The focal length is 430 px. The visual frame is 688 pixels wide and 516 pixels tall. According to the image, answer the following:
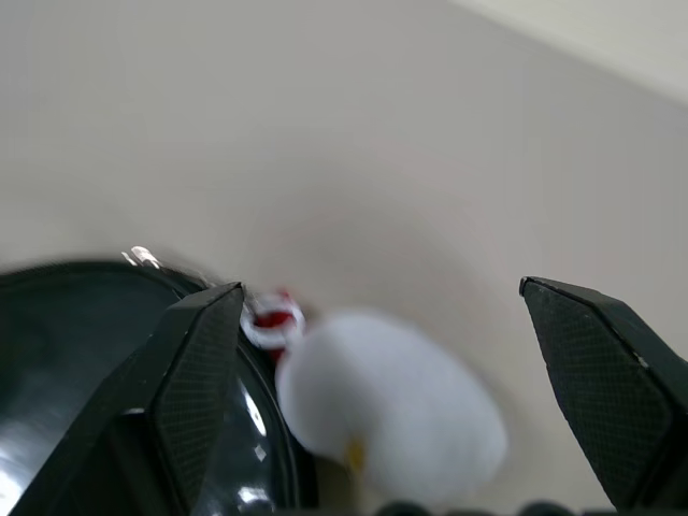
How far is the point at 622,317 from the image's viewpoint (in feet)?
0.25

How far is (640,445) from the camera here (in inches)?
2.59

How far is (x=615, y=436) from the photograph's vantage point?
7.1cm

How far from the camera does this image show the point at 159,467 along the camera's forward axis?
0.06m

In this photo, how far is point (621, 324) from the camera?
73mm

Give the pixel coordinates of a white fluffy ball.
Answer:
(391, 425)

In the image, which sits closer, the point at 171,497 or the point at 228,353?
the point at 171,497

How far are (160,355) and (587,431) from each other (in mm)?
78

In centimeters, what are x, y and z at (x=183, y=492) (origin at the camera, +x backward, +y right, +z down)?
(-6.5, -2.4, 3.6)

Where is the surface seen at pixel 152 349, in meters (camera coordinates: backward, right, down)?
(-0.068, -0.030, 0.015)

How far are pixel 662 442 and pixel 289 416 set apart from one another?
0.09 meters

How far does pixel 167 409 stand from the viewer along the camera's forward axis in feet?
0.21

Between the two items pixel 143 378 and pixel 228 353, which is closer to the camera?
pixel 143 378

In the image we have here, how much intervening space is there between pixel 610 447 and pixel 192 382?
2.87 inches

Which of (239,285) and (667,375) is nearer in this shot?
(667,375)

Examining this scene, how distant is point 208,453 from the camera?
7.5cm

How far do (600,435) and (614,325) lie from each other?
0.82 inches

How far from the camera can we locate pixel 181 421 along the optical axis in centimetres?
6.7
